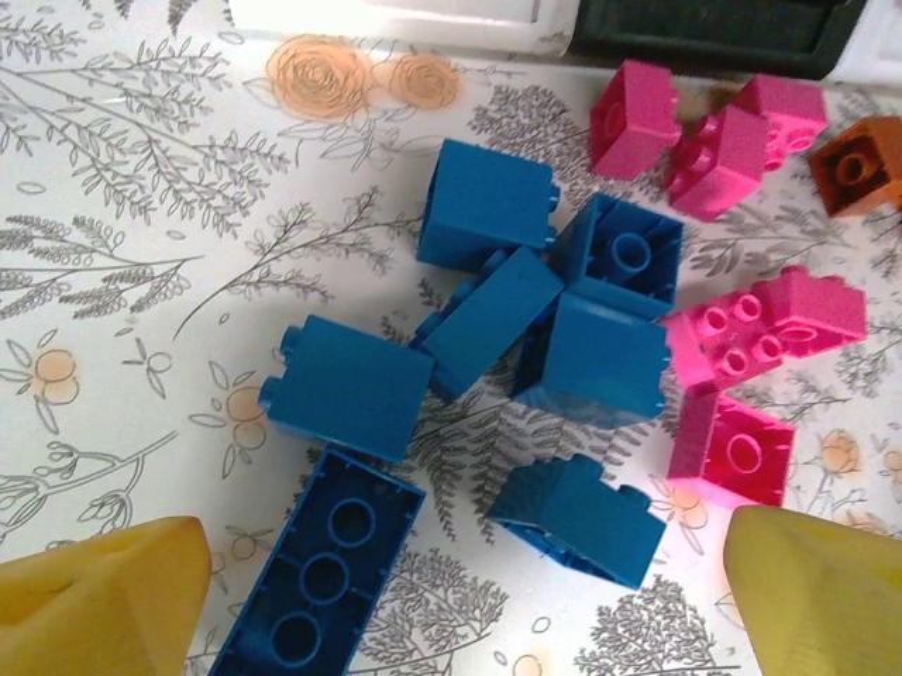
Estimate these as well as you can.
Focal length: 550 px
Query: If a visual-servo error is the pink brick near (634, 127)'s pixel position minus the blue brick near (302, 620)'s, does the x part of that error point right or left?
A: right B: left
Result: A
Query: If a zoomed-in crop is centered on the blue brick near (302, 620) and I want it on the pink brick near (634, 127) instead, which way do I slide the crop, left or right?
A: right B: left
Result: A
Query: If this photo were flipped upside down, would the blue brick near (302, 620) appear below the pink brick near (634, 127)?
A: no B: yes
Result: A
